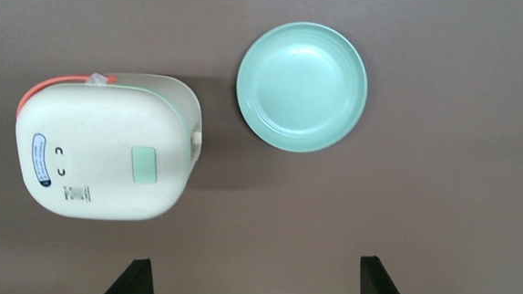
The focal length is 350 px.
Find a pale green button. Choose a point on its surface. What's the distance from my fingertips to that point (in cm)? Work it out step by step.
Where the fingertips would meet: at (259, 254), depth ≈ 15.5 cm
Pale green button: at (143, 154), depth ≈ 39.3 cm
Forward = object depth − fingertip depth = 39.3 − 15.5 = 23.8 cm
Right of the fingertips ≈ -14.6 cm
Down from the fingertips ≈ -2.9 cm
Total distance = √(forward² + right² + down²) = √(23.8² + (-14.6)² + (-2.9)²) = 28.1 cm
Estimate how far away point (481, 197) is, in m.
0.627
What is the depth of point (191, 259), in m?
0.648
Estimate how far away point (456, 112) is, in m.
0.580
